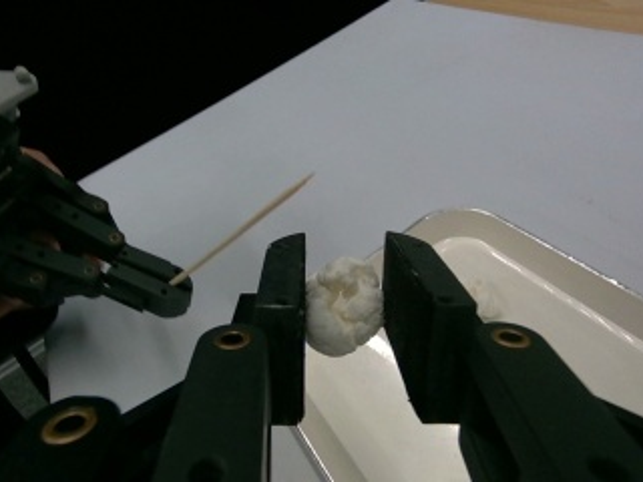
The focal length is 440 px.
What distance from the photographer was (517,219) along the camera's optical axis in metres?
0.26

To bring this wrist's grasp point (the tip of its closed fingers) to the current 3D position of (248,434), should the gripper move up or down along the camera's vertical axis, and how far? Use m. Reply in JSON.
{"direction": "down", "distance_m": 0.016}

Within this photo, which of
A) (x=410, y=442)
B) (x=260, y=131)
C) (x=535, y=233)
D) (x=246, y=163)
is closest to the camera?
(x=410, y=442)

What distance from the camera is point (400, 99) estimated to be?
1.271 feet

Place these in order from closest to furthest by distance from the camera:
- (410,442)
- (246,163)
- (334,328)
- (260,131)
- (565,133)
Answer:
(334,328)
(410,442)
(565,133)
(246,163)
(260,131)

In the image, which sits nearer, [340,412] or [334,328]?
[334,328]

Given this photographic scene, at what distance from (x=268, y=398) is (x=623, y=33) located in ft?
1.41

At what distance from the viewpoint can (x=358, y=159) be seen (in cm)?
34.4

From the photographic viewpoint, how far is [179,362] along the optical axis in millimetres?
258

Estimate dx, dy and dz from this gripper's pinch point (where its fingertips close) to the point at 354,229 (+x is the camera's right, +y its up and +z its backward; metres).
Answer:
(0.016, 0.014, -0.179)

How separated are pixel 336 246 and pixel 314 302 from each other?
0.641 ft

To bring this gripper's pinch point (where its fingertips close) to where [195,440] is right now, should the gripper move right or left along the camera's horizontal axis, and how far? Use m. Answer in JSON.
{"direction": "left", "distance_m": 0.020}

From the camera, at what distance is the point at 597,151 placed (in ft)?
0.91

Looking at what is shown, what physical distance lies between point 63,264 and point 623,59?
0.40 m

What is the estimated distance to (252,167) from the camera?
382 millimetres

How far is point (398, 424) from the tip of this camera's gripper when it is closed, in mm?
116

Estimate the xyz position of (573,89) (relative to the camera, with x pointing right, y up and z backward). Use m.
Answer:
(0.186, 0.112, -0.325)

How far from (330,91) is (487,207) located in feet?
0.76

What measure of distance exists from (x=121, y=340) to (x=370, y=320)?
0.807ft

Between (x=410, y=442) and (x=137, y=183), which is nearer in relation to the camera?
(x=410, y=442)

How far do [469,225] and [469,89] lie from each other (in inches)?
6.65

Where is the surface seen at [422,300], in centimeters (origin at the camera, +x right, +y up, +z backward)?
(1.8, -1.0, -7.7)

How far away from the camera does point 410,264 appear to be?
0.09m

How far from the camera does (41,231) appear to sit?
226 millimetres

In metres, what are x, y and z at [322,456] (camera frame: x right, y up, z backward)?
(0.000, -0.096, -0.195)

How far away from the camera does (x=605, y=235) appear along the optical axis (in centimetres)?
23.3
